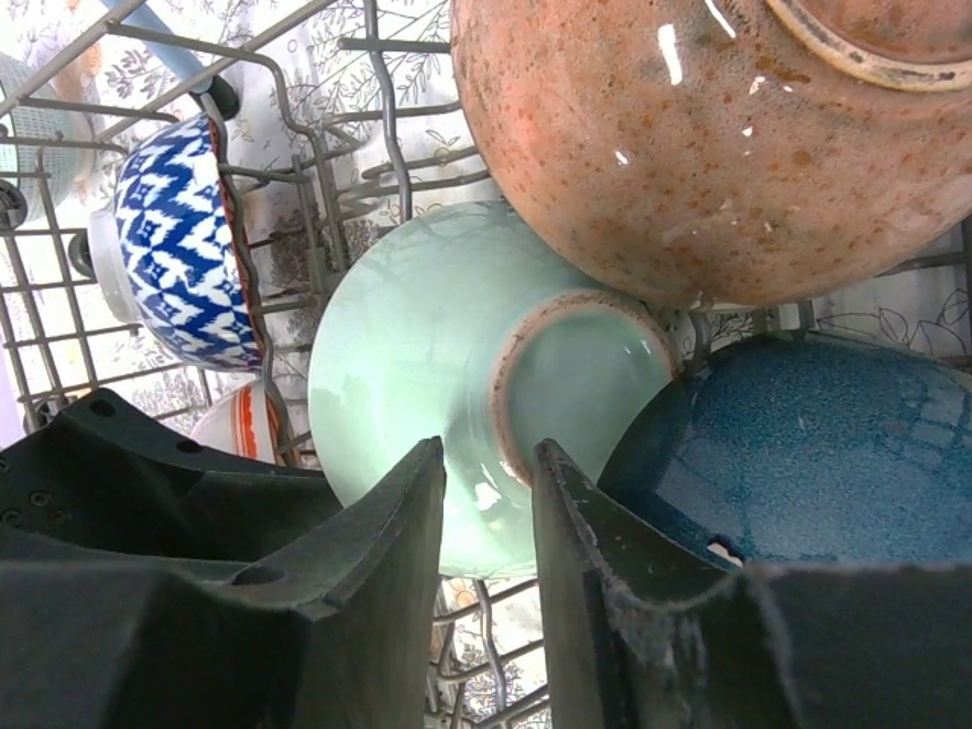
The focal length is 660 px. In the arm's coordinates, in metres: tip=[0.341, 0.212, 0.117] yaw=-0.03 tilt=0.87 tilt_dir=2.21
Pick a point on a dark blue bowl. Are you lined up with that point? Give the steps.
Dark blue bowl: pixel (829, 451)
Going straight down, the gripper lands at: (501, 445)
Offset right in the image ~ 0.068 m
Offset up in the image ~ 0.011 m
Image right, in the arm's axes = (cos(yaw), sin(yaw)) = (cos(-0.03), sin(-0.03)) = (1.000, -0.030)
Image up, in the arm's axes = (-sin(yaw), cos(yaw)) = (0.030, 1.000)
Move = offset right * image right + offset up * image up = 0.068 * (1.000, -0.030) + 0.011 * (0.030, 1.000) = (0.068, 0.009) m
Goal = tip + move = (0.341, 0.212) + (0.068, 0.009) = (0.409, 0.221) m
Length of the move = sqrt(0.068**2 + 0.009**2) = 0.069 m
Lined up (within 0.02 m)? 0.069 >= 0.02, so no
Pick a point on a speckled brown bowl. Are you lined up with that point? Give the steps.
Speckled brown bowl: pixel (740, 145)
Going straight down, the gripper lands at: (501, 445)
Offset right in the image ~ 0.051 m
Offset up in the image ~ 0.064 m
Image right, in the arm's axes = (cos(yaw), sin(yaw)) = (cos(-0.03), sin(-0.03)) = (1.000, -0.030)
Image up, in the arm's axes = (-sin(yaw), cos(yaw)) = (0.030, 1.000)
Move = offset right * image right + offset up * image up = 0.051 * (1.000, -0.030) + 0.064 * (0.030, 1.000) = (0.053, 0.062) m
Goal = tip + move = (0.341, 0.212) + (0.053, 0.062) = (0.394, 0.274) m
Length of the move = sqrt(0.053**2 + 0.062**2) = 0.082 m
Lined up (within 0.02 m)? 0.082 >= 0.02, so no
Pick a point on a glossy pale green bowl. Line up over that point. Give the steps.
Glossy pale green bowl: pixel (480, 348)
Going straight down, the gripper lands at: (501, 445)
Offset right in the image ~ -0.009 m
Offset up in the image ~ 0.022 m
Image right, in the arm's axes = (cos(yaw), sin(yaw)) = (cos(-0.03), sin(-0.03)) = (1.000, -0.030)
Image up, in the arm's axes = (-sin(yaw), cos(yaw)) = (0.030, 1.000)
Move = offset right * image right + offset up * image up = -0.009 * (1.000, -0.030) + 0.022 * (0.030, 1.000) = (-0.008, 0.022) m
Goal = tip + move = (0.341, 0.212) + (-0.008, 0.022) = (0.333, 0.234) m
Length of the move = sqrt((-0.008)**2 + 0.022**2) = 0.023 m
Already lined up (within 0.02 m)? 0.023 >= 0.02, so no
